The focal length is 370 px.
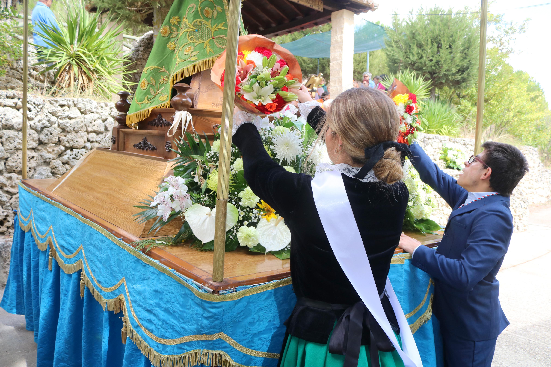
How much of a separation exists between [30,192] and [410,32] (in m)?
12.8

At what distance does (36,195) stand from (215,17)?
1.84 meters

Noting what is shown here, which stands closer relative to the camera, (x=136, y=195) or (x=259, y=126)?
(x=259, y=126)

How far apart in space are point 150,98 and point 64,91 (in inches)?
133

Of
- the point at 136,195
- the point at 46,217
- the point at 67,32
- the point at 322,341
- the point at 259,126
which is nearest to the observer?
the point at 322,341

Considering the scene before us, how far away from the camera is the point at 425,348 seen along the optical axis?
175cm

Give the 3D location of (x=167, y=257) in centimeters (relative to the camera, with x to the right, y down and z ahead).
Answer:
(-41, 28, 142)

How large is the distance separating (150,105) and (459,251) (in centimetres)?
216

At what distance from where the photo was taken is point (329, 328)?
112cm

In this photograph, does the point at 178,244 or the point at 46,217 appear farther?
the point at 46,217

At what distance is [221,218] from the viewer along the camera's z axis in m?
1.16

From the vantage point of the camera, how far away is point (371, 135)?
109 cm

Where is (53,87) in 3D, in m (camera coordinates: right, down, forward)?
(-3.05, -1.32, 5.13)

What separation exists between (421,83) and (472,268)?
338 inches

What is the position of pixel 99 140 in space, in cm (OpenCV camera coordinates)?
(-235, -57, 497)

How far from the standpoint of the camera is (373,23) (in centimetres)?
1259

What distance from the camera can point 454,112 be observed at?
32.6 feet

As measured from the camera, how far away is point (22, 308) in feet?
10.0

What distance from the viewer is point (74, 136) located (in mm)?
4742

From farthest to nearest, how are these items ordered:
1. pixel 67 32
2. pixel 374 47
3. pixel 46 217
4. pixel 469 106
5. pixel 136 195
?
pixel 374 47 → pixel 469 106 → pixel 67 32 → pixel 46 217 → pixel 136 195

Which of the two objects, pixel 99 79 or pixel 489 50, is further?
pixel 489 50

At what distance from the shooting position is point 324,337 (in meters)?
1.12

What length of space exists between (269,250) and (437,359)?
40.5 inches
